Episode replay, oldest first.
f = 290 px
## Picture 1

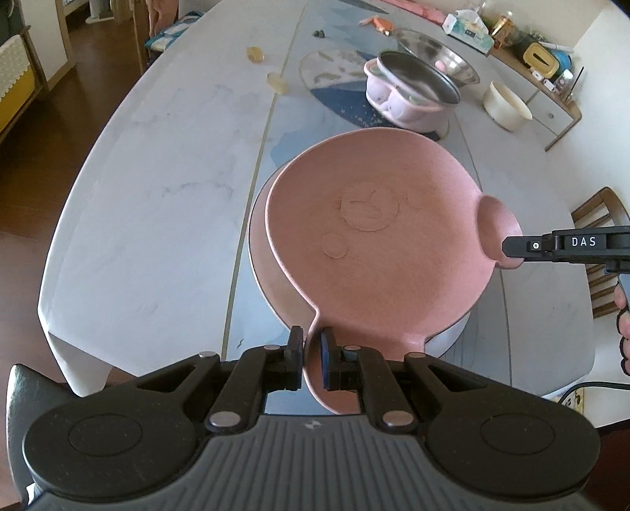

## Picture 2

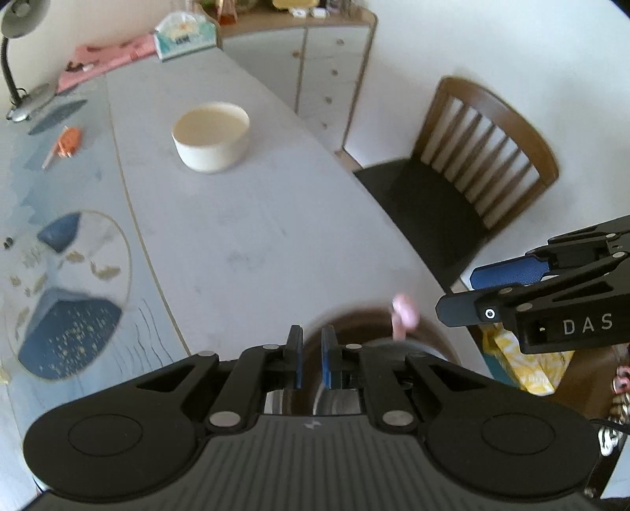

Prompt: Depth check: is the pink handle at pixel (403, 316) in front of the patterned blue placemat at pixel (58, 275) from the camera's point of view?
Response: Yep

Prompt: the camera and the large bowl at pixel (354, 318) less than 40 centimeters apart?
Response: Yep

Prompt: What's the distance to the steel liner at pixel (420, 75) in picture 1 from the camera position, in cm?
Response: It's 35.4 centimeters away.

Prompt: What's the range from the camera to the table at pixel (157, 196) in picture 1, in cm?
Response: Estimated at 25.1 centimeters.

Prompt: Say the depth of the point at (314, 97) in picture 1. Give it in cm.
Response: 35.2 centimeters or so.

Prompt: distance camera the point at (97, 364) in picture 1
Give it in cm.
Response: I'd say 20.6 centimeters.

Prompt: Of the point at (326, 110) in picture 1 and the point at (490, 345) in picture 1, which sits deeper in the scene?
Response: The point at (326, 110) in picture 1 is the more distant one.

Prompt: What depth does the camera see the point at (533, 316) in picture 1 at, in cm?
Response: It's about 30.4 centimeters away.

